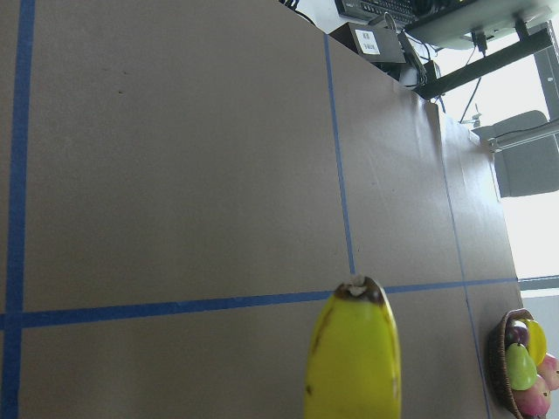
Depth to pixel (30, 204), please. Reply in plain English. It's 28.1 centimeters away.
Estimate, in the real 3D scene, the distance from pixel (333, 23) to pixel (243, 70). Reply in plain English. It comes to 49.0 centimeters.
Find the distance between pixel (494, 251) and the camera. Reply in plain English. Estimated at 101.4 centimeters.
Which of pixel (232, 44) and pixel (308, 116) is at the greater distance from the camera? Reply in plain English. I think pixel (308, 116).
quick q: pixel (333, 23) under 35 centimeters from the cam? no
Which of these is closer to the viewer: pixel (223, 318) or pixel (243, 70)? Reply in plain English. Pixel (223, 318) is nearer the lens.
